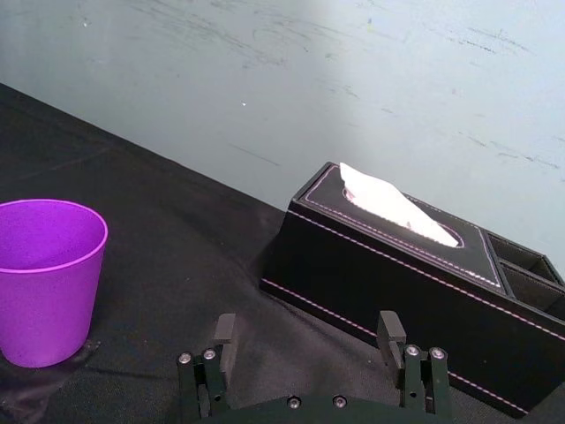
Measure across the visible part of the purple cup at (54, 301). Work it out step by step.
True span ≈ 9.6 cm
Opposite edges: (54, 200), (54, 364)
Span in the image = 364 - 200 = 164 px
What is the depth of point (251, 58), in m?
0.65
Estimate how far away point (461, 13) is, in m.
0.52
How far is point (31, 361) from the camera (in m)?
0.19
